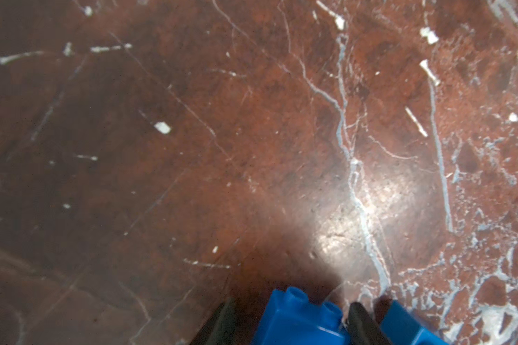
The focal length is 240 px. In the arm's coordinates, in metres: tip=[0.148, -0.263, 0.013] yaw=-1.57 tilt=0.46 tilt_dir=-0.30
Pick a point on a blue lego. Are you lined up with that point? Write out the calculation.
Blue lego: at (293, 344)
Where the gripper would land: (288, 318)
Offset right in the picture: about 0.001 m
Offset up in the picture: about -0.005 m
Picture right, in the arm's axes = (cos(yaw), sin(yaw)) = (cos(-1.57), sin(-1.57)) = (0.001, -1.000)
Picture up, in the arm's axes = (-sin(yaw), cos(yaw)) = (1.000, 0.001)
Move = offset right * picture right + offset up * picture up = 0.001 * (0.001, -1.000) + (-0.005) * (1.000, 0.001) = (-0.005, -0.001) m
New position = tip + move = (0.148, -0.263) + (-0.005, -0.001) = (0.143, -0.264) m
Distance to move = sqrt((-0.005)^2 + (-0.001)^2) = 0.005 m
Lined up (within 0.02 m)? 0.005 < 0.02, so yes
